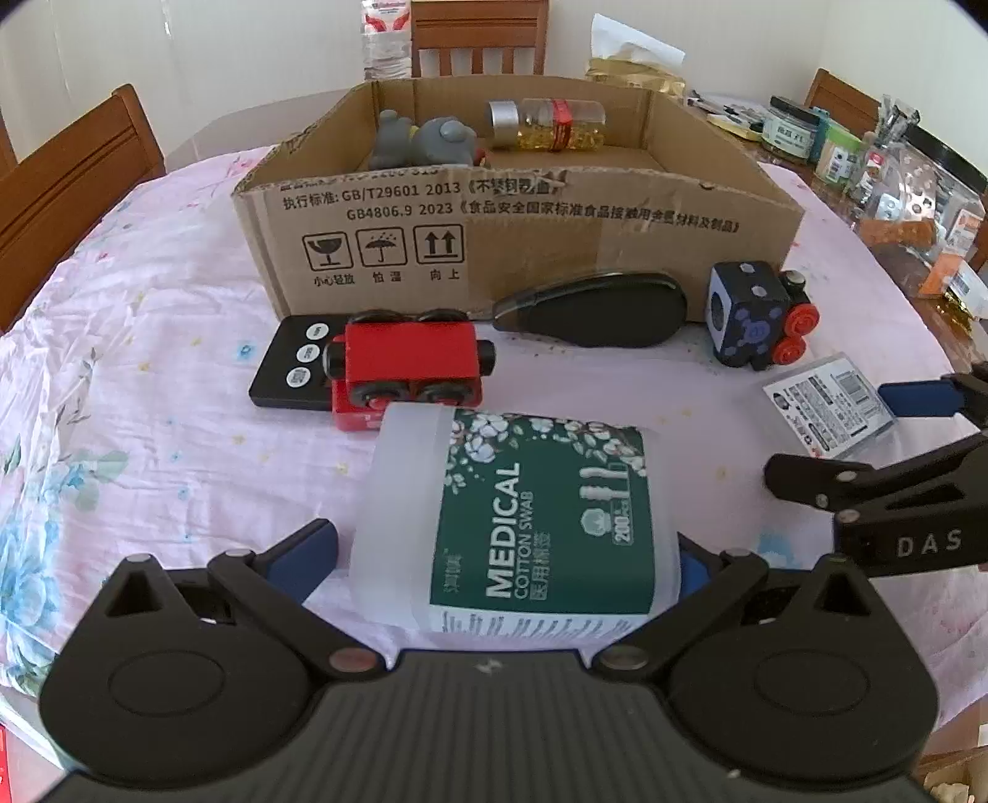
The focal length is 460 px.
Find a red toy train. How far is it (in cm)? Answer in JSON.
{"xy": [386, 358], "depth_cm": 13.3}
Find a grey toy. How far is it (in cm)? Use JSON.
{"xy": [444, 140], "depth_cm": 24.1}
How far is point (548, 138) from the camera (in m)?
0.303
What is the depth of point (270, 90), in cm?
97.3
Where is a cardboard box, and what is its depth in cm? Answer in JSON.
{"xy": [670, 199], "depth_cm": 15.6}
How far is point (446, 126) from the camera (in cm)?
23.8
